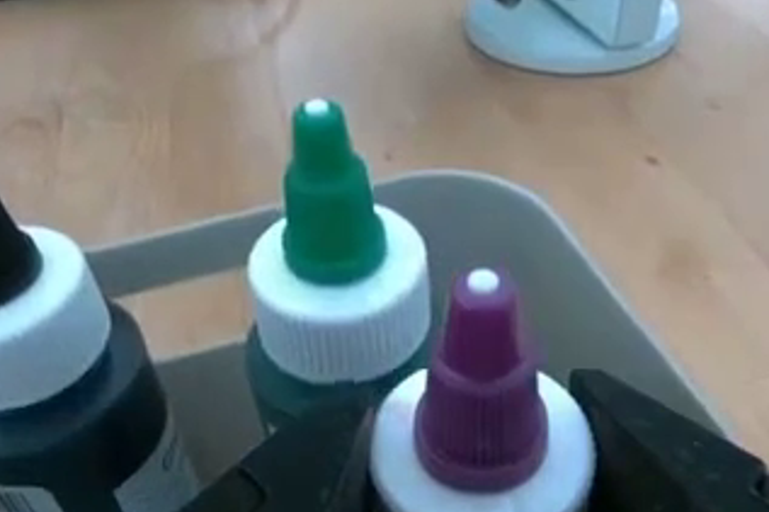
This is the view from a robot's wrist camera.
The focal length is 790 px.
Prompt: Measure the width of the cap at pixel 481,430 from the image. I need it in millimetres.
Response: 11

